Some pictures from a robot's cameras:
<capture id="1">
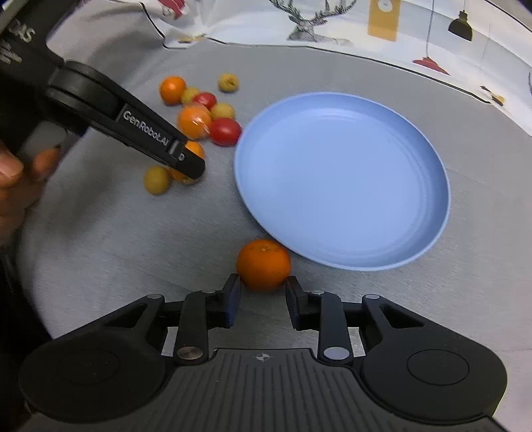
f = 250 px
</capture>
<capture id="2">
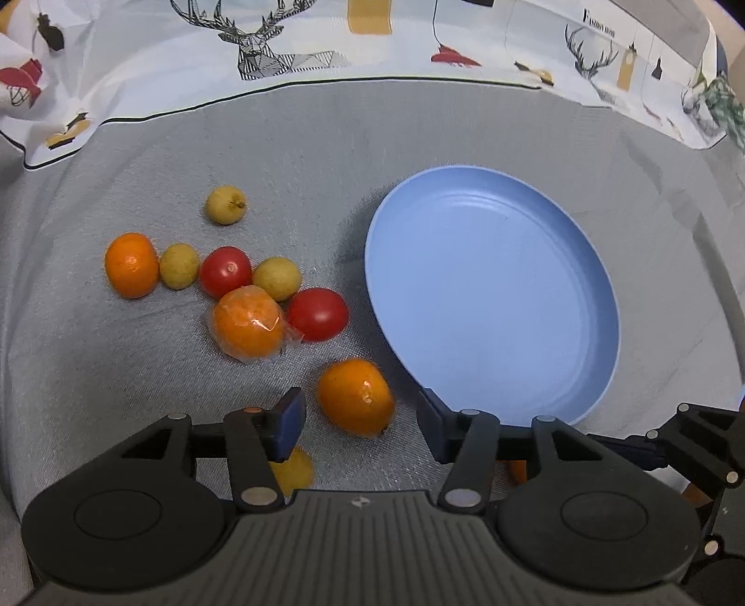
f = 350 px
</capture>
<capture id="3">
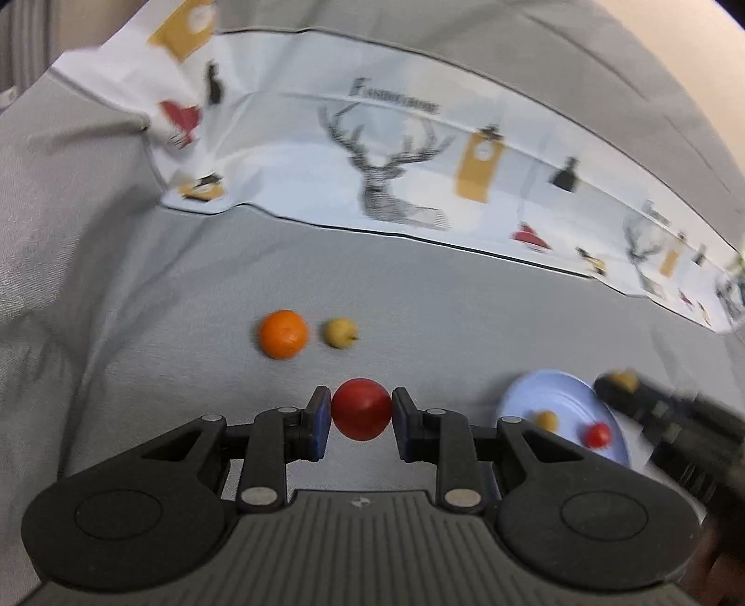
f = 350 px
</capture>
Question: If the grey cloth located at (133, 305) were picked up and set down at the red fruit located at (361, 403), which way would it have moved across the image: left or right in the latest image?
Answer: right

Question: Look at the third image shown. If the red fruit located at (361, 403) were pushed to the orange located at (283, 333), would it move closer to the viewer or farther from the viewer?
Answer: farther

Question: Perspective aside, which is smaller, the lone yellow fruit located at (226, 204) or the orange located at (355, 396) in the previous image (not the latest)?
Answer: the lone yellow fruit

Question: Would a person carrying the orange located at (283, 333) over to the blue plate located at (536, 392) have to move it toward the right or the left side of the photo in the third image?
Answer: right

